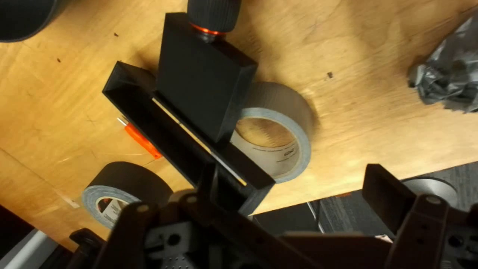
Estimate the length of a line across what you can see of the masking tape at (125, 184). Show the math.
Actual size ≈ 12.5 cm
Edge pixels: (84, 206), (157, 175)
Size in pixels = sqrt((157 - 84)^2 + (206 - 175)^2) = 79 px
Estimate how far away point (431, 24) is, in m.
0.206
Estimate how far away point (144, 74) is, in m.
0.273
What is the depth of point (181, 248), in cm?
11.5
